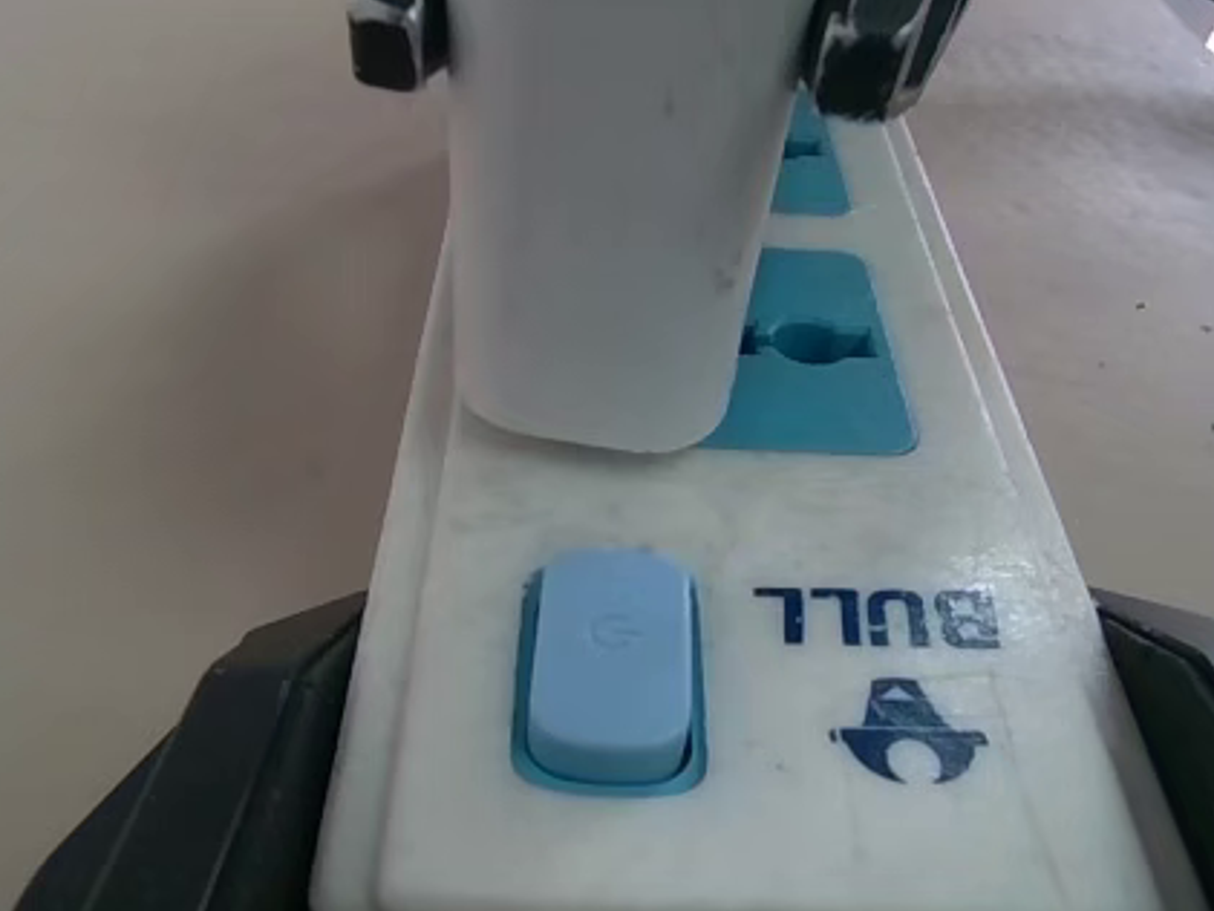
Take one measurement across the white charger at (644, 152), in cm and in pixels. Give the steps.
Real size ≈ 2.2 cm
Opposite edges: (451, 152), (780, 152)
Size in pixels = 780 - 451 = 329 px
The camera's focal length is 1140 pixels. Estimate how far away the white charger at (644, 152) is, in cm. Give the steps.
Distance from the camera = focal length × real size / size in pixels = 1140 × 2.2 / 329 = 7.6 cm
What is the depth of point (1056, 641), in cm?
8.5
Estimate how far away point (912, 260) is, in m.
0.12
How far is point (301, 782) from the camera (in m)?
0.07
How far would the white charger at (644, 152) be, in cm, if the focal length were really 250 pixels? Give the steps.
Distance from the camera = focal length × real size / size in pixels = 250 × 2.2 / 329 = 1.7 cm
